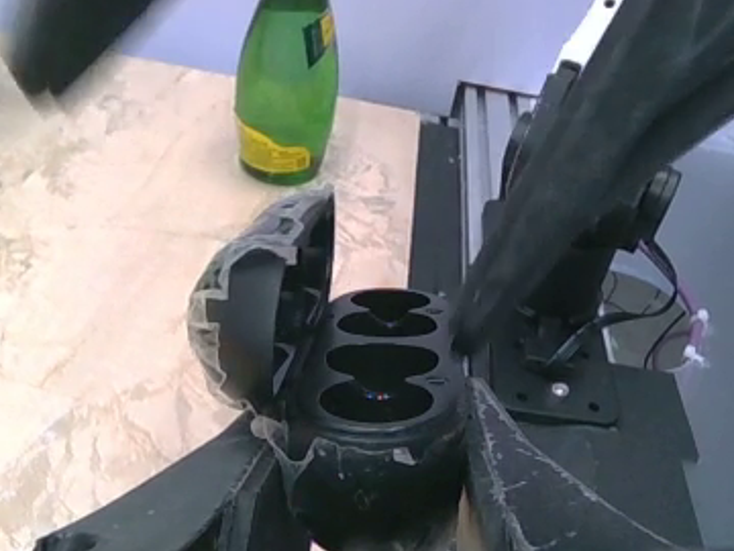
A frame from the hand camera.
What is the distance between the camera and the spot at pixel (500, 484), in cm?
9.2cm
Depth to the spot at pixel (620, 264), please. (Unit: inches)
21.3in
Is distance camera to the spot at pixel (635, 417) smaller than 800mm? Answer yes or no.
yes
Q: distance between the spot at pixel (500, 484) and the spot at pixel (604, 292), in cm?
44.4cm
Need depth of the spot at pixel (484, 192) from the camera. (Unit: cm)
59.3cm
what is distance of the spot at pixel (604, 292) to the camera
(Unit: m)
0.513m
